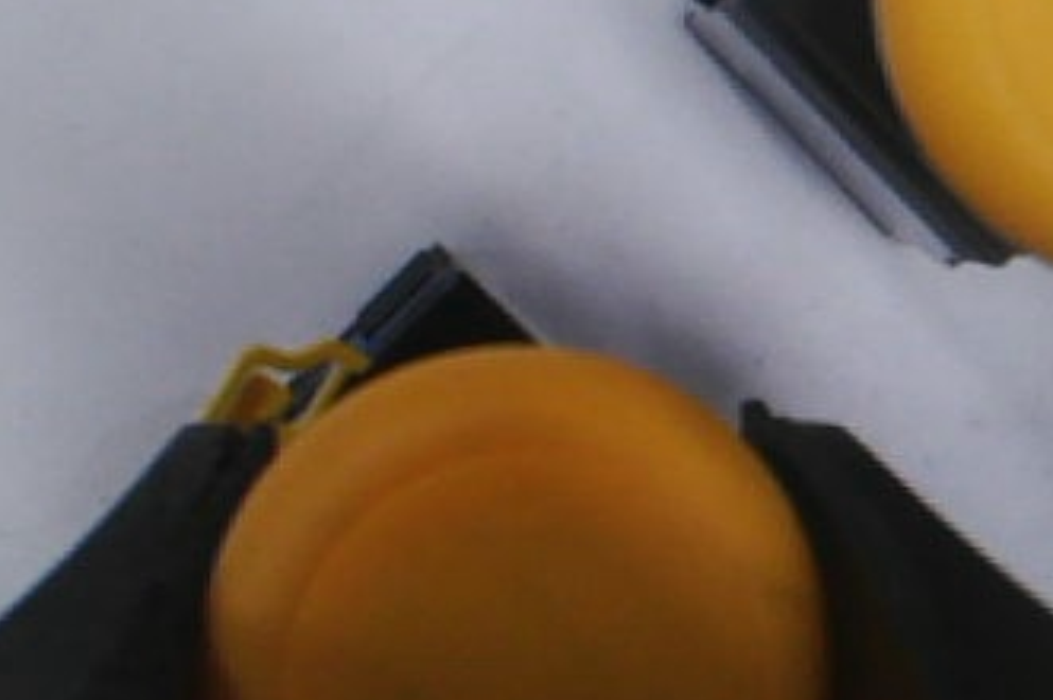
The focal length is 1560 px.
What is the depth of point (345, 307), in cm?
16.4
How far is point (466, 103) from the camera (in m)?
0.16
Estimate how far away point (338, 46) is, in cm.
16.3
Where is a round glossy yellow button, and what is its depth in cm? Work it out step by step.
Location: (513, 663)
Endpoints: (211, 672), (825, 672)
Apparent size = 825 − 211 = 614 px
True size ≈ 3.7 cm
Depth = focal length × true size / apparent size = 1560 × 3.7 / 614 = 9.4 cm
